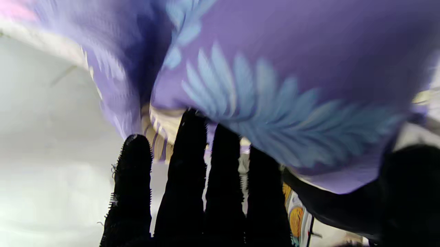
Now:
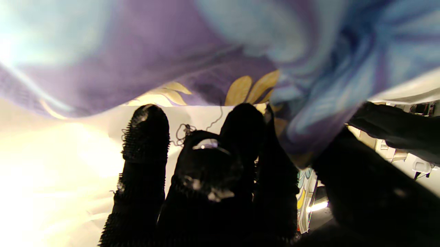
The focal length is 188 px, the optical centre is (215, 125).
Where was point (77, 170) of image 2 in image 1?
[66, 211]
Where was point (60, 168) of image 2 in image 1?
[51, 207]
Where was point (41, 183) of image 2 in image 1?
[27, 219]
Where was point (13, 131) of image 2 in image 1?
[26, 162]
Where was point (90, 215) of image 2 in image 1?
out of view
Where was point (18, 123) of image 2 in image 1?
[34, 155]
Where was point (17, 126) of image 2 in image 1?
[32, 158]
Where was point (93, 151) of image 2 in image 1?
[88, 194]
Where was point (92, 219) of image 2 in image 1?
out of view
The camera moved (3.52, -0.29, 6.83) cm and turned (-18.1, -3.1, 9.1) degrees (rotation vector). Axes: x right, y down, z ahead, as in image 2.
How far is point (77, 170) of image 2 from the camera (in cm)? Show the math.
Match in image 1: (66, 211)
Lens distortion: small
With the camera's turn undone = (66, 211) rotated by (18.1, 3.1, -9.1) degrees = (104, 163)
Shift in x = 104 - 77 = 27 px
Pixels from centre = 104 - 215 = -111 px
Depth = (focal length * move right - pixels from centre * move ahead) / shift = (188 * 3.52 - (-111) * 6.83) / 27 = (661.76 - (-758.13)) / 27 = 1419.89 / 27 = 52.6 cm
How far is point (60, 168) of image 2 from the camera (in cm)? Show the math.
Match in image 1: (51, 207)
Lens distortion: small
With the camera's turn undone = (51, 207) rotated by (18.1, 3.1, -9.1) degrees = (91, 162)
Shift in x = 91 - 60 = 31 px
Pixels from centre = 91 - 215 = -124 px
Depth = (focal length * move right - pixels from centre * move ahead) / shift = (188 * 3.52 - (-124) * 6.83) / 31 = (661.76 - (-846.92)) / 31 = 1508.68 / 31 = 48.7 cm
